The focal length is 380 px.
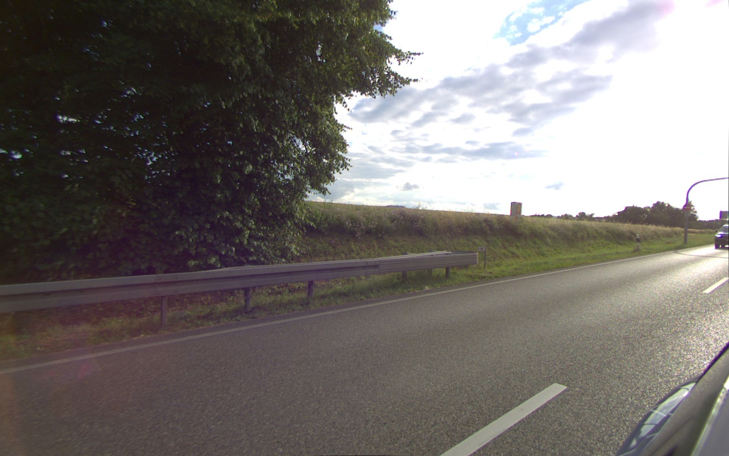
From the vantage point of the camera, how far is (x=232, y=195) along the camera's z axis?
831 centimetres

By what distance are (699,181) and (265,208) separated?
124 feet

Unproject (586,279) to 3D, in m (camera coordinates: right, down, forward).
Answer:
(6.07, 1.44, 10.08)

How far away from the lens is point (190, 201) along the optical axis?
7.79 m

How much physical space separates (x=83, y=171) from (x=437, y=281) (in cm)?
780

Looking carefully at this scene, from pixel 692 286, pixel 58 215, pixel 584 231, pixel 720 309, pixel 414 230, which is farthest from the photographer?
pixel 584 231

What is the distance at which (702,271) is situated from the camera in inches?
476

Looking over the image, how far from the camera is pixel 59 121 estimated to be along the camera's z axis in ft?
23.3

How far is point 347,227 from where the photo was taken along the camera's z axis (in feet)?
44.2

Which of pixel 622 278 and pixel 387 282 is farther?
pixel 622 278

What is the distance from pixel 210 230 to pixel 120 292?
334cm

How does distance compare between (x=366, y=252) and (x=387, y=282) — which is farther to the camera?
(x=366, y=252)

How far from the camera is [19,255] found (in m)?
6.33

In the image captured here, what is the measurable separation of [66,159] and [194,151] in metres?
2.68

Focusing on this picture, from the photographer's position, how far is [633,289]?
8743mm

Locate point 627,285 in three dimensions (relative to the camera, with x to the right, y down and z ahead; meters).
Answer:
(6.46, 1.45, 9.12)

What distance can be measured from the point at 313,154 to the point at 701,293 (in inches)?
385

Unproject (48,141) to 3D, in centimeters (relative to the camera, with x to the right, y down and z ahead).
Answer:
(-573, -145, 695)

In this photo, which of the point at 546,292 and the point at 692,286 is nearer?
the point at 546,292

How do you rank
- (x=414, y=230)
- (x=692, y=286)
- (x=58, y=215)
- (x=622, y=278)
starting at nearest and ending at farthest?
1. (x=58, y=215)
2. (x=692, y=286)
3. (x=622, y=278)
4. (x=414, y=230)

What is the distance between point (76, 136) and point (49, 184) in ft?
5.48

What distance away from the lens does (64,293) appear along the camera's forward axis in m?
4.72

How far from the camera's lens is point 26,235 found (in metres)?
6.03
